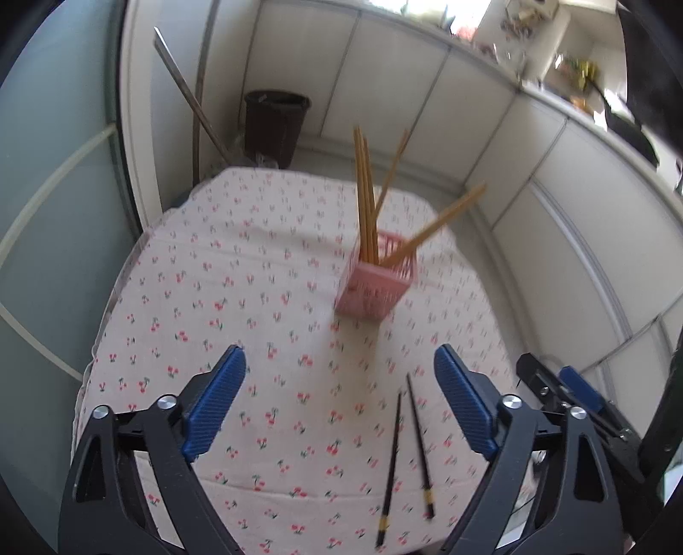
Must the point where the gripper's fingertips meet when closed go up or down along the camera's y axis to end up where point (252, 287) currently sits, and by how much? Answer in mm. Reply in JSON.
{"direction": "up", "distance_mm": 24}

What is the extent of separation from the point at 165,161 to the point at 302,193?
1.339 ft

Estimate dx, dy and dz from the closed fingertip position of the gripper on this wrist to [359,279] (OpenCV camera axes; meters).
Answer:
(0.020, -0.034, 0.164)

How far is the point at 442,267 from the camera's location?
477 mm

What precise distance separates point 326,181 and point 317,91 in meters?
0.72

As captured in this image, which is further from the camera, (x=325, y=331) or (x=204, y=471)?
(x=325, y=331)

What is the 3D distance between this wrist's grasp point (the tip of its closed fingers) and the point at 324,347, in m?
0.20

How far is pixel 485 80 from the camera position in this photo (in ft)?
2.65

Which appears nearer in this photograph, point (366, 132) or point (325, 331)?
point (325, 331)

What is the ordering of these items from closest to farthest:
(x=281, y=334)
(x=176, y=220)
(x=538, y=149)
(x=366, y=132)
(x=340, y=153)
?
(x=281, y=334) → (x=176, y=220) → (x=538, y=149) → (x=366, y=132) → (x=340, y=153)

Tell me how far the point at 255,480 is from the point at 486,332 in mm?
419

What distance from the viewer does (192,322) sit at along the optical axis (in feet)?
0.93

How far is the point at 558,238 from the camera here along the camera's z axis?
0.67 m

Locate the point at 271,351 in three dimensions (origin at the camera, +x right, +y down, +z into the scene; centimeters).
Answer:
(-8.2, 8.5, 29.4)

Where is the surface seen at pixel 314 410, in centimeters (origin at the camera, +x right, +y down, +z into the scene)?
(-2.9, 14.6, 26.5)

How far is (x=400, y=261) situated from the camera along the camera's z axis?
32.0 centimetres

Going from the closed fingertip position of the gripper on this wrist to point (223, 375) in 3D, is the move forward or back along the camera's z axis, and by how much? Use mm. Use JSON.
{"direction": "back", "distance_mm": 41}

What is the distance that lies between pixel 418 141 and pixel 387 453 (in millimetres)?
1265

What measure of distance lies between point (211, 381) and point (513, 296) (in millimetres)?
1093

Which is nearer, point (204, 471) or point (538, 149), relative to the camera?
point (204, 471)

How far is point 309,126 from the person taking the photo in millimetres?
1069

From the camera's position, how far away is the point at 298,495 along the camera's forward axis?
198mm

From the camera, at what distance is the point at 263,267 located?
1.197ft

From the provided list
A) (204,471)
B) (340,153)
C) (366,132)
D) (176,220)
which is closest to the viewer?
(204,471)

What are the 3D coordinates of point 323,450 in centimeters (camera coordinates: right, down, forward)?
(-1.9, 18.4, 23.9)

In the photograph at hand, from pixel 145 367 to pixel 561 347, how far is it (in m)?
1.01

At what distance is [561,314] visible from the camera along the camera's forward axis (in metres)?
0.63
